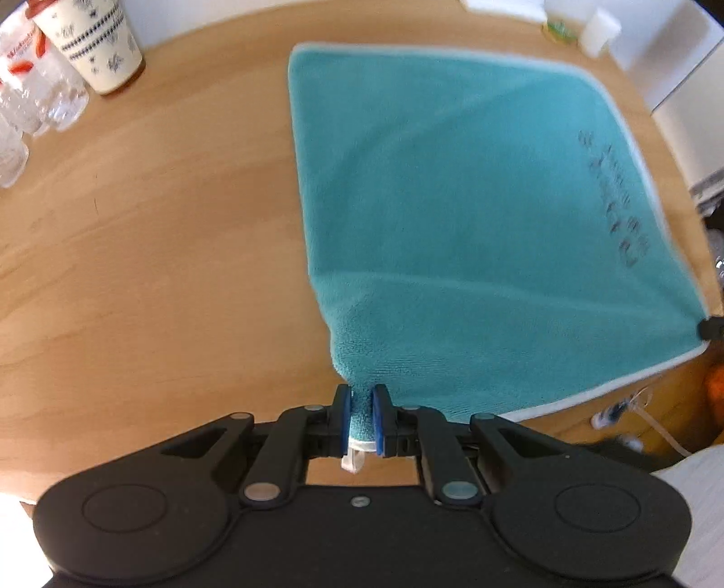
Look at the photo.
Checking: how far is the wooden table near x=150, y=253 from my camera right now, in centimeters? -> 20.8 cm
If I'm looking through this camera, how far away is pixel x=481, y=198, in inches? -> 8.9 in
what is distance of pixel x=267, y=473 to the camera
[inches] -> 2.5 in
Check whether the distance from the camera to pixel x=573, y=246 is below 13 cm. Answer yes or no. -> No
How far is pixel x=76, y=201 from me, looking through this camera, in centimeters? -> 21.0 cm
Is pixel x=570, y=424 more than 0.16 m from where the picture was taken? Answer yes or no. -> Yes
